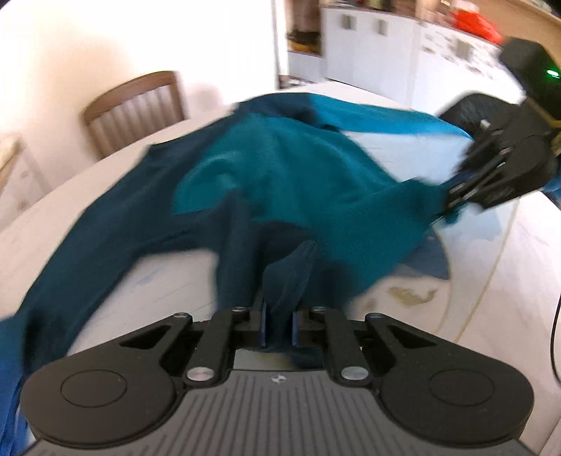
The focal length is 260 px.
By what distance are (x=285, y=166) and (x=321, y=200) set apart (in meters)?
0.074

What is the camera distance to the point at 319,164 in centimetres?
33.1

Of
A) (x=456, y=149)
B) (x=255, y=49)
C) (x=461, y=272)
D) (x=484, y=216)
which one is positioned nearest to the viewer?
(x=461, y=272)

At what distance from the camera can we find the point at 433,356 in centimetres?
6.0

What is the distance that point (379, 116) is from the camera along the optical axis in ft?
1.491

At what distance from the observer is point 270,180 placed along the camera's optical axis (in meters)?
0.303

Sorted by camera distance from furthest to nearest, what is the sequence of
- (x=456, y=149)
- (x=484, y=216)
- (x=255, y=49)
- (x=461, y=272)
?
(x=255, y=49) > (x=456, y=149) > (x=484, y=216) > (x=461, y=272)

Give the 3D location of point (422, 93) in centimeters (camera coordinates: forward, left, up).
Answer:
(161.2, -112.4, 109.5)

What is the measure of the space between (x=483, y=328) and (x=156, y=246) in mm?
345

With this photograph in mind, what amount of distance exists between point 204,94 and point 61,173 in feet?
2.505

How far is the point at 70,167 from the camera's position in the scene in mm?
847

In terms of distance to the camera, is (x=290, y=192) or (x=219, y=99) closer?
(x=290, y=192)

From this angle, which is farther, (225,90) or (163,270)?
(225,90)

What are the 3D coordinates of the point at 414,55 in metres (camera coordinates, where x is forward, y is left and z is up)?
(1.445, -1.025, 1.345)

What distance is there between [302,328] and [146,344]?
0.055 metres

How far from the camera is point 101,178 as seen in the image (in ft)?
1.248

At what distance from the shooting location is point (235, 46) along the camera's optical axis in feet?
3.289

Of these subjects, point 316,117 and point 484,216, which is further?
point 316,117

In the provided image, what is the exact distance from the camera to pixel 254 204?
288 mm

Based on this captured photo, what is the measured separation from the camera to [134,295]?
0.231 m

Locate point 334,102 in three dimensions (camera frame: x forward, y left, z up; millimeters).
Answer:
(452, -106, 252)

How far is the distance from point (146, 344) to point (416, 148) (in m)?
0.450

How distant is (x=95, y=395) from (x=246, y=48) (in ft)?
4.520
